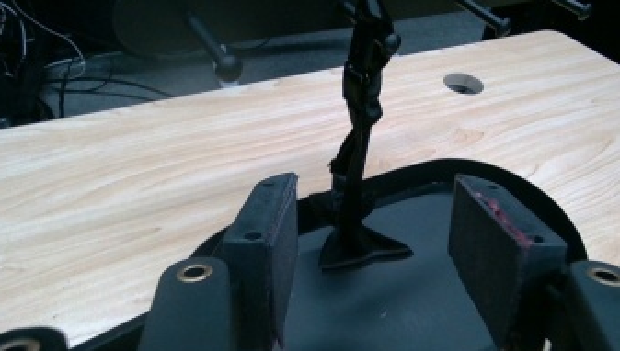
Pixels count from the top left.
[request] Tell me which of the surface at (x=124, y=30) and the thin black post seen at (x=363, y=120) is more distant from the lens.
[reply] It would be the thin black post seen at (x=363, y=120).
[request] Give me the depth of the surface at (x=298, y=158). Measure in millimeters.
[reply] It's 379mm away.
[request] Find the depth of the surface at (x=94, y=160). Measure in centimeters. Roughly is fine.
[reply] Maybe 37cm.
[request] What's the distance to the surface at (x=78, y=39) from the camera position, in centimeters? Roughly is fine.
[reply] Estimated at 165cm.
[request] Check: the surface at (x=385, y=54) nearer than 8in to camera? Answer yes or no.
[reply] yes
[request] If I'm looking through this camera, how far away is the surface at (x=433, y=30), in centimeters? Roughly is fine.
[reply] Maybe 202cm.
